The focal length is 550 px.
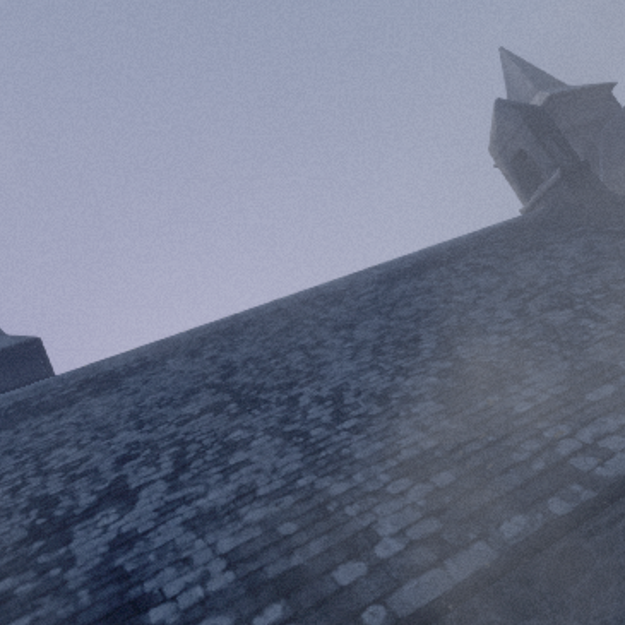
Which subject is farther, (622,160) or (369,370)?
(622,160)

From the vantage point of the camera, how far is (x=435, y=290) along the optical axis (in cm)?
1270

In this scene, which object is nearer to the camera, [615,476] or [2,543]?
[615,476]

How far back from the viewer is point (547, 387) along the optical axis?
8.14 metres

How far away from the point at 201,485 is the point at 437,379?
4.12 metres

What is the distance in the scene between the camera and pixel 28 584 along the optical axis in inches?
232

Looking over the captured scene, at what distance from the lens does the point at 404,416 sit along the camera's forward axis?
7.96 metres

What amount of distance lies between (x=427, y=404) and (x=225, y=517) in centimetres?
349

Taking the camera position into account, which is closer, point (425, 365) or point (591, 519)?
point (591, 519)

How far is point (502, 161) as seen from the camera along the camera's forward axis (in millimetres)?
19149

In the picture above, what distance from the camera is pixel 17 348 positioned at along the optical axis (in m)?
22.2

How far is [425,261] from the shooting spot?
15.0m

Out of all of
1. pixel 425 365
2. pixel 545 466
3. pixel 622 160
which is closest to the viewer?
pixel 545 466

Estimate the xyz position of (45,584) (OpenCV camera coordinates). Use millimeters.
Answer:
(-3072, 3143, 5851)

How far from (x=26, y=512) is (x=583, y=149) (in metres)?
26.6

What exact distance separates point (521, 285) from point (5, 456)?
10.6 m

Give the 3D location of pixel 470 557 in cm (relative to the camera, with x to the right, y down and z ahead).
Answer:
(162, 253, 533)

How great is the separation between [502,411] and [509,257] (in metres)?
7.05

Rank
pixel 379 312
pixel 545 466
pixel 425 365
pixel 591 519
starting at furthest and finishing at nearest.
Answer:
pixel 379 312 → pixel 425 365 → pixel 545 466 → pixel 591 519

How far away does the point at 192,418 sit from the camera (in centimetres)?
903

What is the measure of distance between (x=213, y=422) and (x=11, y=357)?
17001mm

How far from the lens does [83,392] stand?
11.0 metres

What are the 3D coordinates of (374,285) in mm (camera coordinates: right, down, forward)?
(1534, -566, 13918)
